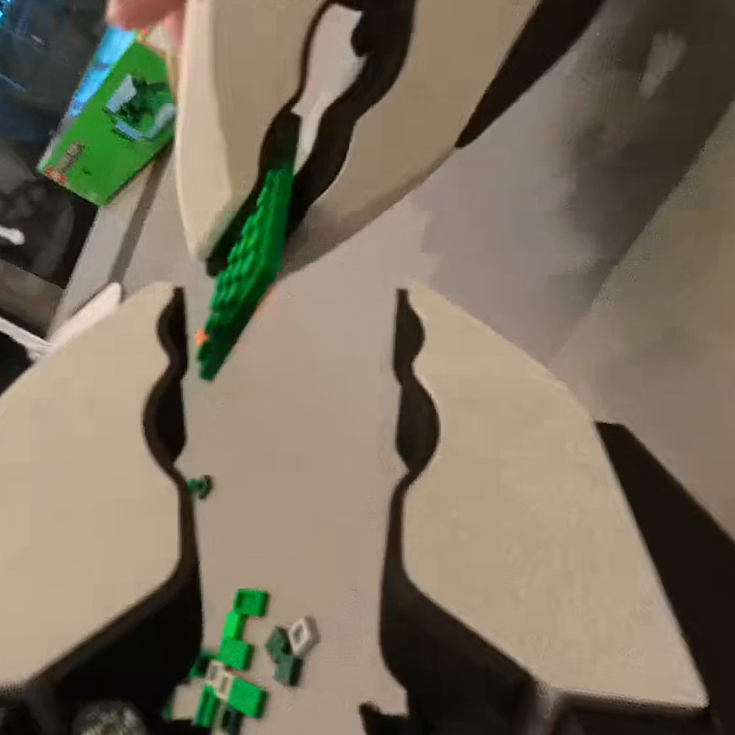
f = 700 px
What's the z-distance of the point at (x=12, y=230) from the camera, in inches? The depth is 135.8 in.
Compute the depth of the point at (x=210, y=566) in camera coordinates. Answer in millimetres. Maybe 265 mm.
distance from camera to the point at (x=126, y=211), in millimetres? 633 mm from the camera.
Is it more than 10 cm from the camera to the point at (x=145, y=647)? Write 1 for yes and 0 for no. 0
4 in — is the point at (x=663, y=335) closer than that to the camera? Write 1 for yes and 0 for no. 0
